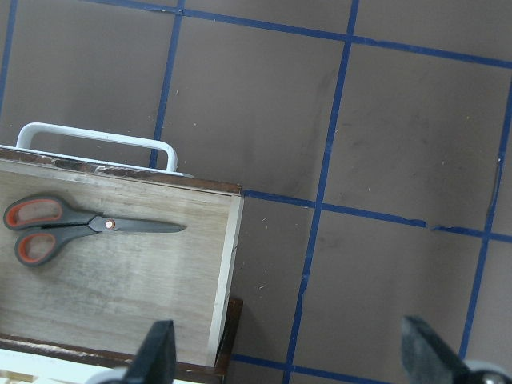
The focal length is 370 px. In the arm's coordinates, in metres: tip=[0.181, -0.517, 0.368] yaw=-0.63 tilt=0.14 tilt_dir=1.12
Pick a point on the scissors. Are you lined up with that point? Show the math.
Scissors: pixel (52, 223)
Spot straight below the gripper: (275, 242)
Error right in the image ~ -0.245 m
Error up in the image ~ 0.038 m
Image right, in the arm's axes = (cos(yaw), sin(yaw)) = (cos(-0.63), sin(-0.63)) = (0.808, -0.589)
Image up, in the arm's axes = (-sin(yaw), cos(yaw)) = (0.589, 0.808)
Move = error right * image right + error up * image up = -0.245 * (0.808, -0.589) + 0.038 * (0.589, 0.808) = (-0.176, 0.175) m
Goal = tip + move = (0.181, -0.517) + (-0.176, 0.175) = (0.005, -0.342) m
Length of the move = sqrt((-0.176)**2 + 0.175**2) = 0.248 m
Lined up (within 0.02 m)? 0.248 >= 0.02, so no
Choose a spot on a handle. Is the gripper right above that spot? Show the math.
Handle: pixel (33, 128)
Spot straight below the gripper: (275, 242)
Error right in the image ~ -0.254 m
Error up in the image ~ 0.139 m
Image right, in the arm's axes = (cos(yaw), sin(yaw)) = (cos(-0.63), sin(-0.63)) = (0.808, -0.589)
Image up, in the arm's axes = (-sin(yaw), cos(yaw)) = (0.589, 0.808)
Move = error right * image right + error up * image up = -0.254 * (0.808, -0.589) + 0.139 * (0.589, 0.808) = (-0.123, 0.262) m
Goal = tip + move = (0.181, -0.517) + (-0.123, 0.262) = (0.058, -0.255) m
Length of the move = sqrt((-0.123)**2 + 0.262**2) = 0.289 m
Lined up (within 0.02 m)? 0.289 >= 0.02, so no
